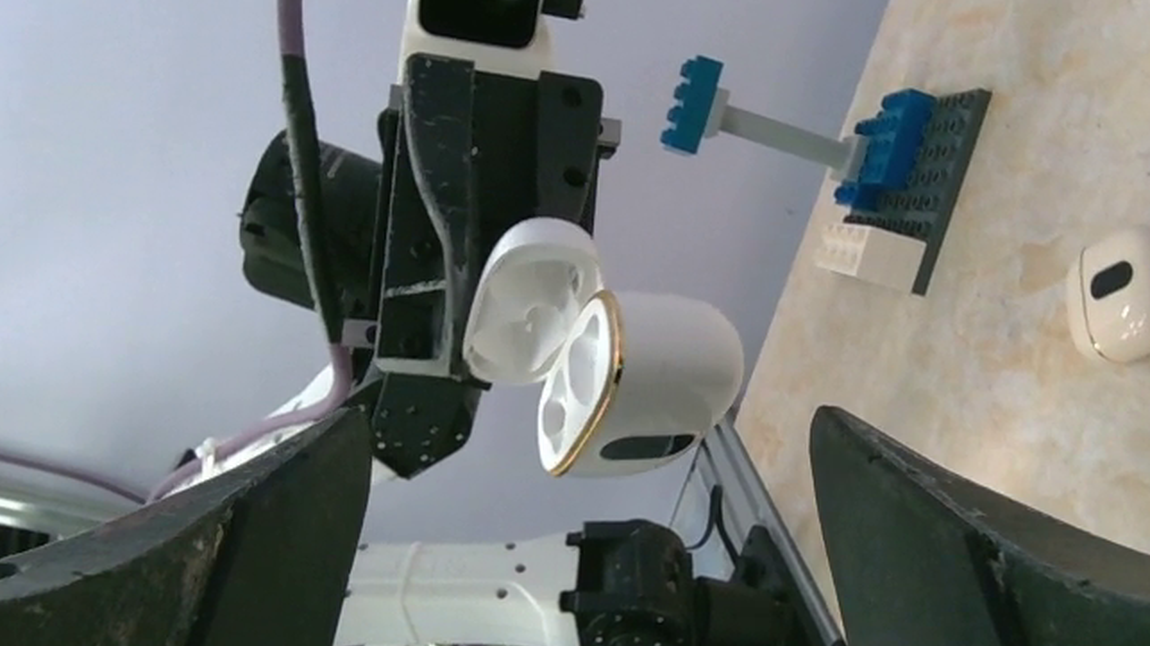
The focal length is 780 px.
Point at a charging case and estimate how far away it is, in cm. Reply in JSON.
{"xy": [630, 355], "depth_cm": 13.2}
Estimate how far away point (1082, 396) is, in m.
0.33
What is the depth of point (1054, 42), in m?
0.42
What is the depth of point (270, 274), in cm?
33.2
